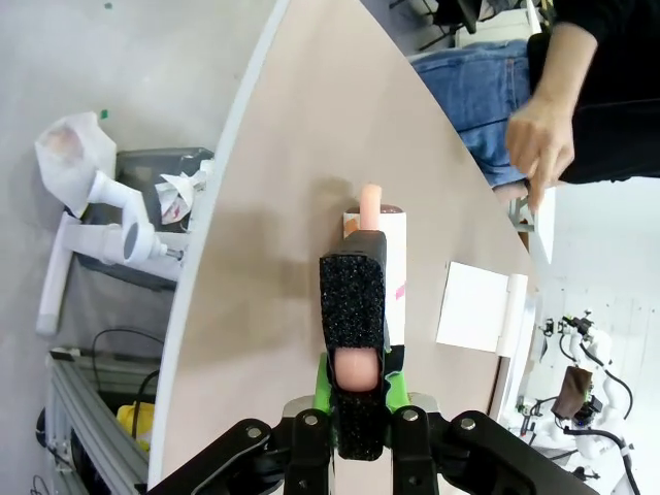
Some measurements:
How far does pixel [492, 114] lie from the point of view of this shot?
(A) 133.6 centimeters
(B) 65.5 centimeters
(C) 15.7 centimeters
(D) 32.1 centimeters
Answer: B
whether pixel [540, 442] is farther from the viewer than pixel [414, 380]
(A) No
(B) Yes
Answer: B
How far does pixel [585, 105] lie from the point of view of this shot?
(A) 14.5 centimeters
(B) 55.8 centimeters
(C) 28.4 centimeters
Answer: B
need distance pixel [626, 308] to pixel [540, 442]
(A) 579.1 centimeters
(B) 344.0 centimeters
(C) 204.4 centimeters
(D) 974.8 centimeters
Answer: C
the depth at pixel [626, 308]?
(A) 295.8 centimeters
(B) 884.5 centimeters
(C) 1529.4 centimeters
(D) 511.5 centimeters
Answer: A
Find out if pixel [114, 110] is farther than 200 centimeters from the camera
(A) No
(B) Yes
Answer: A
